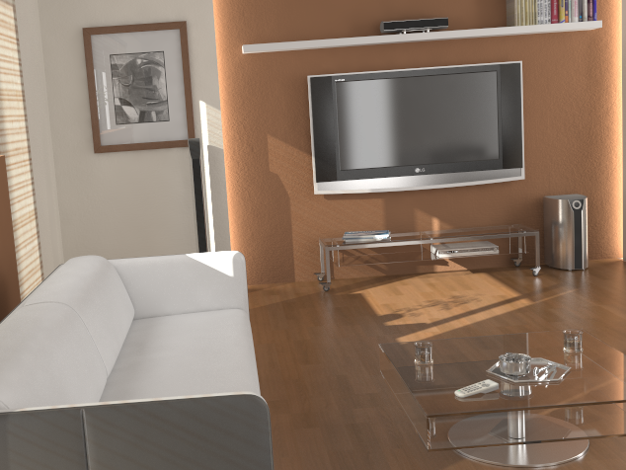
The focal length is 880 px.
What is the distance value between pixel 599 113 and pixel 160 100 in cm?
332

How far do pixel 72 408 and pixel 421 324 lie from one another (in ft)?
11.3

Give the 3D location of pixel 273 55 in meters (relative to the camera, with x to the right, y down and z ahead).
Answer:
(-0.29, -1.33, 6.51)

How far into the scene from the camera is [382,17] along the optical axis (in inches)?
258

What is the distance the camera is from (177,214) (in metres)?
6.35

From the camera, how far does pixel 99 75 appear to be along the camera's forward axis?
614 centimetres

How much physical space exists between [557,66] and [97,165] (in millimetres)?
3508

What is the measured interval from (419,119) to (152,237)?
2161 mm

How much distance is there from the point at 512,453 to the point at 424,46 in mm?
3957

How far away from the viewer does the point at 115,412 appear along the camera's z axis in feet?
6.99

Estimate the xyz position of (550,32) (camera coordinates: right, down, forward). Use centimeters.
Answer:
(175, -150, 664)

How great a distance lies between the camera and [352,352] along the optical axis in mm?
4808

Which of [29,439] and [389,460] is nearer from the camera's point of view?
[29,439]

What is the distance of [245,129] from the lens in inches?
258

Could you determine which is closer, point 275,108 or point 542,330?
point 542,330

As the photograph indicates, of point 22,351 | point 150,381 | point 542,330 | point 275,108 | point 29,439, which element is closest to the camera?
point 29,439

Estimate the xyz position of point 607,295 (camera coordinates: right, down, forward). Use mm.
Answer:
(1890, 391, 5792)

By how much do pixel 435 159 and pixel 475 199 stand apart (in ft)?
1.55

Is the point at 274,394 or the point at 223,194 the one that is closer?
the point at 274,394

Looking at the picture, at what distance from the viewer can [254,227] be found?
6676 millimetres

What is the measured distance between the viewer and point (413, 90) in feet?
21.5

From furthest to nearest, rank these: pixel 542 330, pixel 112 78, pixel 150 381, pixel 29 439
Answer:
pixel 112 78, pixel 542 330, pixel 150 381, pixel 29 439

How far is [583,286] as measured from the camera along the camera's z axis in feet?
20.0
